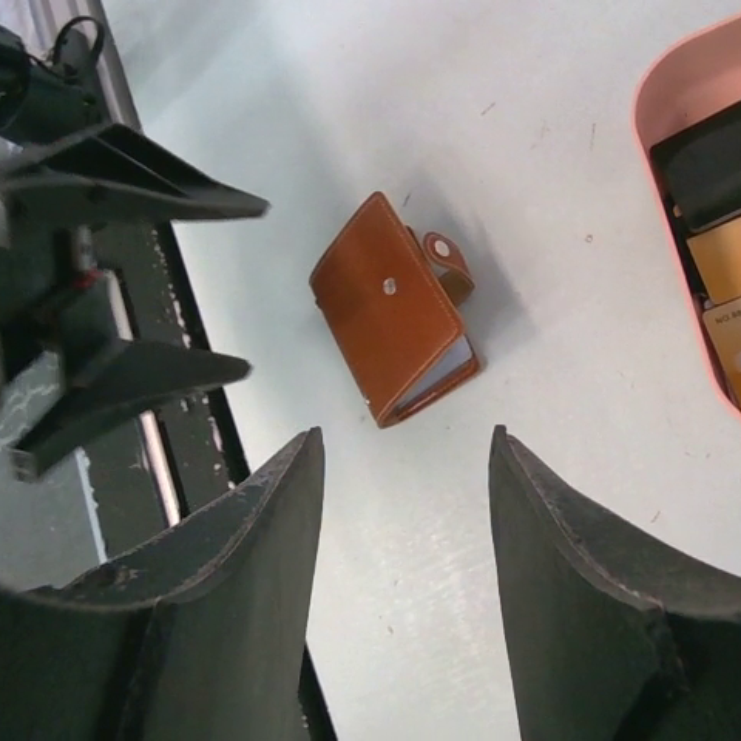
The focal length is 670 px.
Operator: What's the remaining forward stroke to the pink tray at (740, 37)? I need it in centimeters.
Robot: 22.3 centimeters
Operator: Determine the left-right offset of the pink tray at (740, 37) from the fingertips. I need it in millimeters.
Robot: right by 151 millimeters
